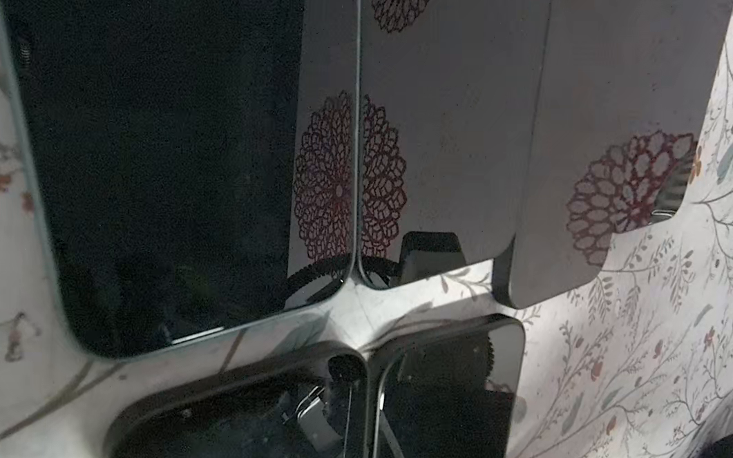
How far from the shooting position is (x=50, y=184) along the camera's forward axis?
0.073 metres

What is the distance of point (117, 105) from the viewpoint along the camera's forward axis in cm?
7.9

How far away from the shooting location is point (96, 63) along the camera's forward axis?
76 millimetres

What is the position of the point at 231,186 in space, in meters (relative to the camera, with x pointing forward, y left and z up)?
(0.097, 0.029, 0.008)

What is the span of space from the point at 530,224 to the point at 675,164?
0.114 meters

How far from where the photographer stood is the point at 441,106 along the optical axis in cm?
13.4

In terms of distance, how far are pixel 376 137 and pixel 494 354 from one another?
9.2cm

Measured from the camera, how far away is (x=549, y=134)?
171 mm

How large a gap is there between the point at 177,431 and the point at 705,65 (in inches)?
10.29

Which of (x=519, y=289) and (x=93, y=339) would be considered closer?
(x=93, y=339)

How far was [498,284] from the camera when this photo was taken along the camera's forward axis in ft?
0.587

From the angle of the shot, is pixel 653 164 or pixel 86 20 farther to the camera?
pixel 653 164

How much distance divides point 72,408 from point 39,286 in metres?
0.026

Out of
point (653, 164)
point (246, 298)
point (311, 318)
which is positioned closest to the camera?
point (246, 298)

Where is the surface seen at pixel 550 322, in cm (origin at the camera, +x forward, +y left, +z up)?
(21.8, -7.9, -4.0)

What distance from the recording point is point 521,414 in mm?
217

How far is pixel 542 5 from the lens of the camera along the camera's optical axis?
155 millimetres

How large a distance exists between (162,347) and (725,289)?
419mm

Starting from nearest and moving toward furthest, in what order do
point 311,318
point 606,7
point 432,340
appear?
point 311,318
point 432,340
point 606,7

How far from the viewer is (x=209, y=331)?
0.322ft

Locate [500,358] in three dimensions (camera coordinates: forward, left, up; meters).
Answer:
(0.174, -0.047, -0.045)

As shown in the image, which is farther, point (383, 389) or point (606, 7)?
point (606, 7)
